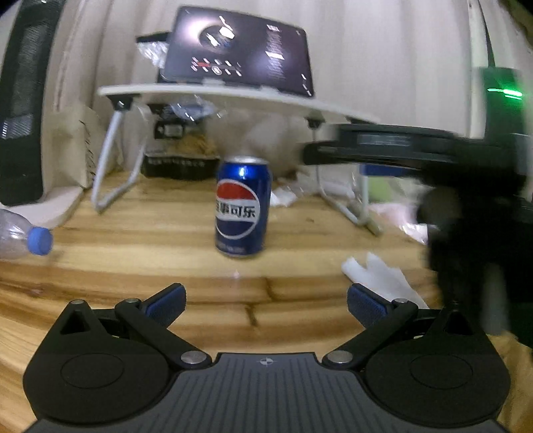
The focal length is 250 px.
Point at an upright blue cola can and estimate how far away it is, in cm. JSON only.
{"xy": [243, 209], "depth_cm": 27.0}
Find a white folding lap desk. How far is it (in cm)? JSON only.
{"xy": [233, 97], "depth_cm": 32.1}
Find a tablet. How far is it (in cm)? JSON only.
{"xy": [240, 60], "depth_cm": 32.4}
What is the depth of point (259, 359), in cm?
6.0
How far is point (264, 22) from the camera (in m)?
0.340
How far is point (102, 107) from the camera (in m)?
0.560
